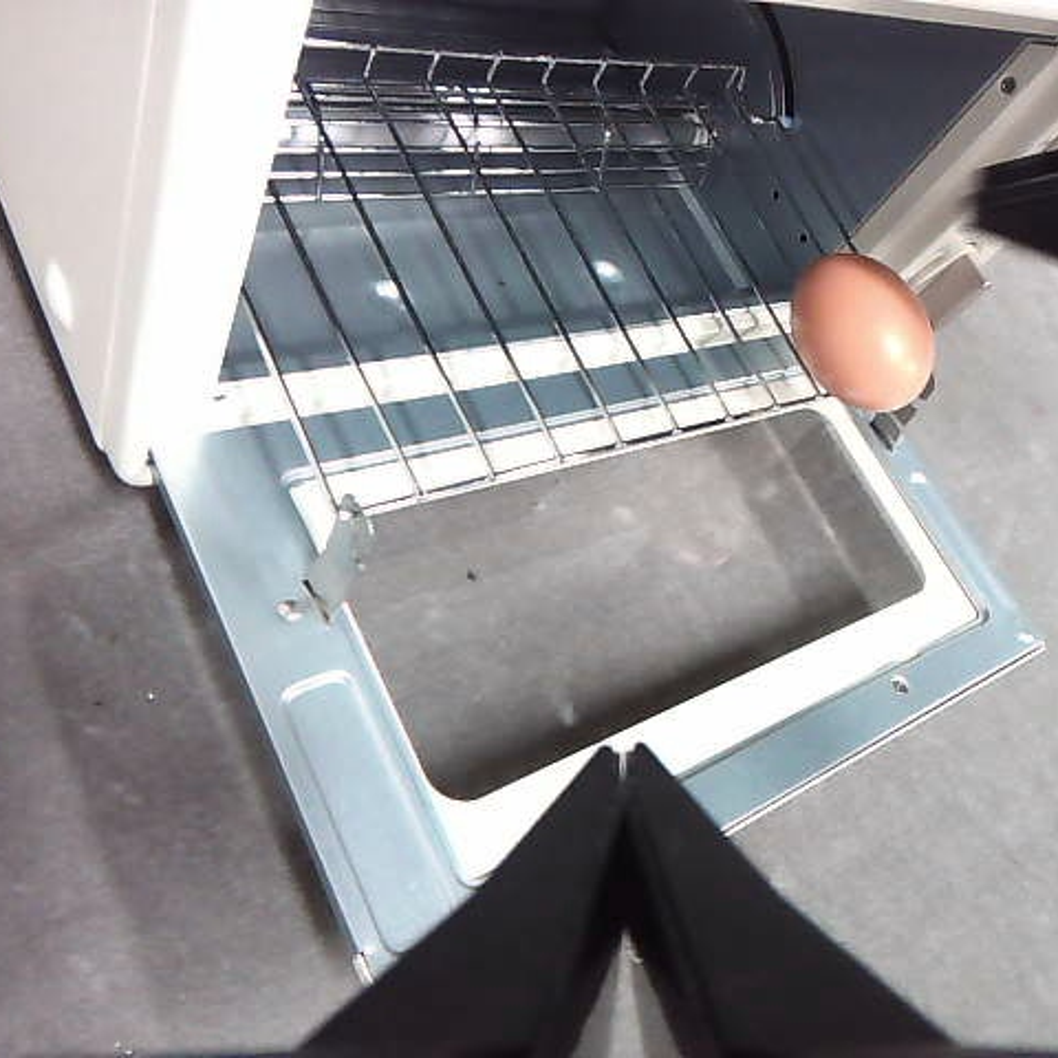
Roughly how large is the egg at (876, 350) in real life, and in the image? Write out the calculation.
Physical size ≈ 5.6 cm
Endpoints: (811, 264), (913, 400)
Apparent size = √((913 − 811)² + (400 − 264)²) = 170 px
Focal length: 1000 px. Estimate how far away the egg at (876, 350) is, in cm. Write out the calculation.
Distance = focal length × physical size ÷ apparent size = 1000 × 5.6 ÷ 170 = 32.9 cm
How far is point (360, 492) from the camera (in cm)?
30.7
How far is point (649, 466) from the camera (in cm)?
40.9
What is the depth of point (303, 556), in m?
0.295
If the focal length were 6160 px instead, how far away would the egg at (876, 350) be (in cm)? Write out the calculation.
Distance = focal length × physical size ÷ apparent size = 6160 × 5.6 ÷ 170 = 202.9 cm
